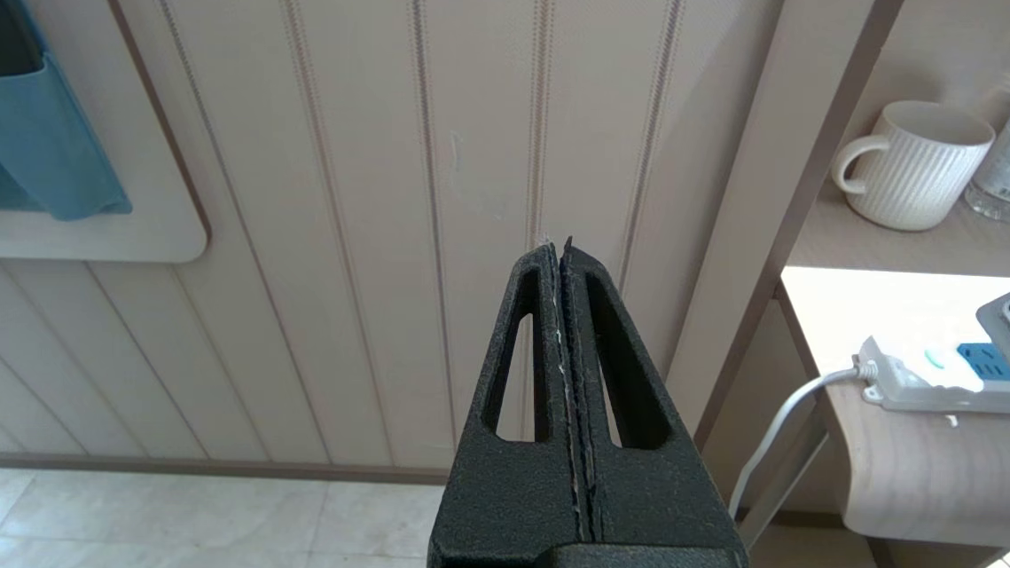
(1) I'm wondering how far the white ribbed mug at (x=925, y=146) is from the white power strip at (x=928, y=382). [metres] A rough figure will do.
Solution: about 0.21 metres
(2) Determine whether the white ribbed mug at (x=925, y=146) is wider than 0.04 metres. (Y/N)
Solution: Y
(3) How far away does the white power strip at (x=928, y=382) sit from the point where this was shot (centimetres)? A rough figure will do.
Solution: about 37 centimetres
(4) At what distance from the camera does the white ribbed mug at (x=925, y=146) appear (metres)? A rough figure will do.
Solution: about 0.47 metres
